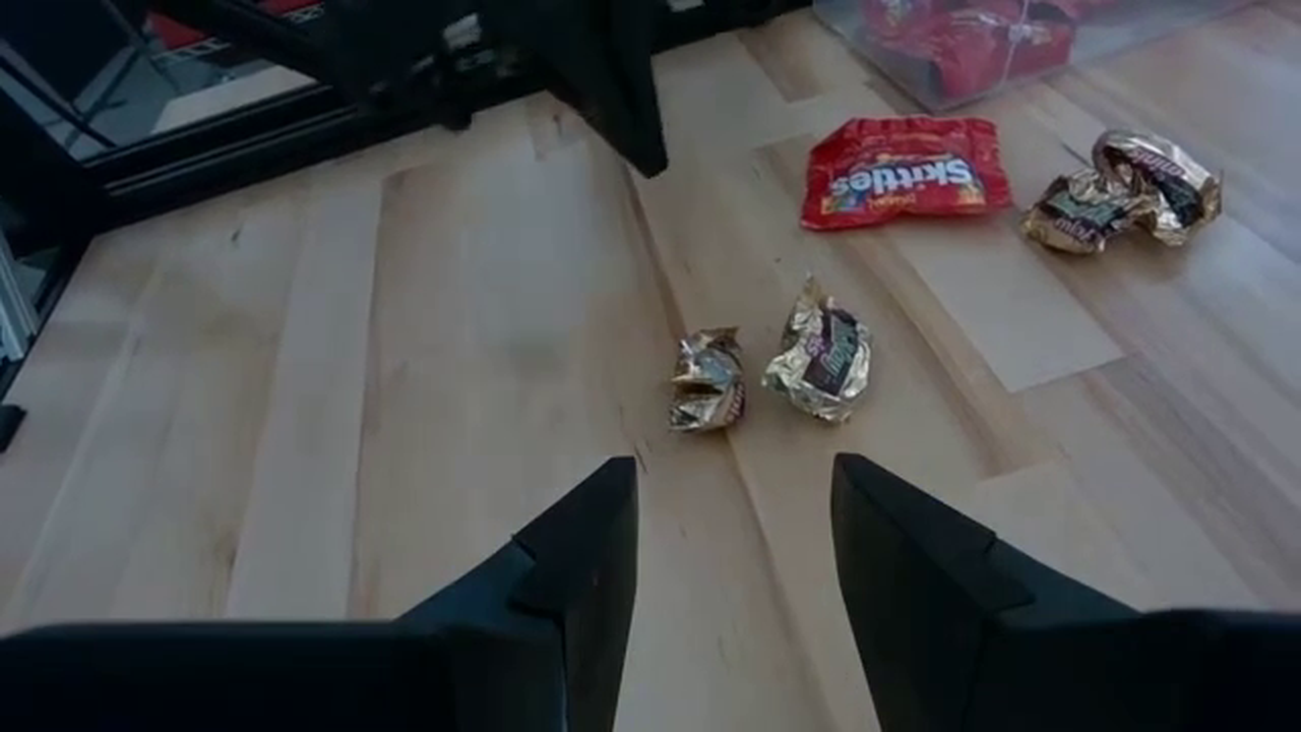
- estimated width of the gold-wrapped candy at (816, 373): 3.0 centimetres.
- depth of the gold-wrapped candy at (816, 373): 21.8 centimetres.
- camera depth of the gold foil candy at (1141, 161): 24.0 centimetres.
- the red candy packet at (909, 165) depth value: 28.2 centimetres.
